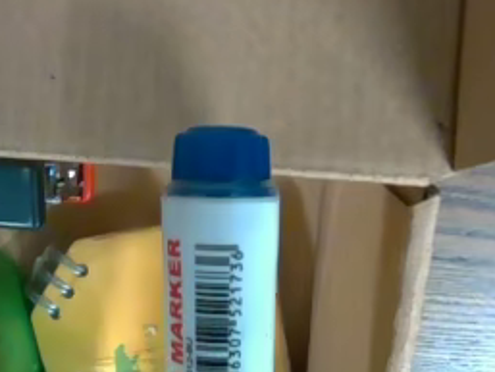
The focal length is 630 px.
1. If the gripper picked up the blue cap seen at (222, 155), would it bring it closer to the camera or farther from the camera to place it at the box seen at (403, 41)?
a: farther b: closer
a
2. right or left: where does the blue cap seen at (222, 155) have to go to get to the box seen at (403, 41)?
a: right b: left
a
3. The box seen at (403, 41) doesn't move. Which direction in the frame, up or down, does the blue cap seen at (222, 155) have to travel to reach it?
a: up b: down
a
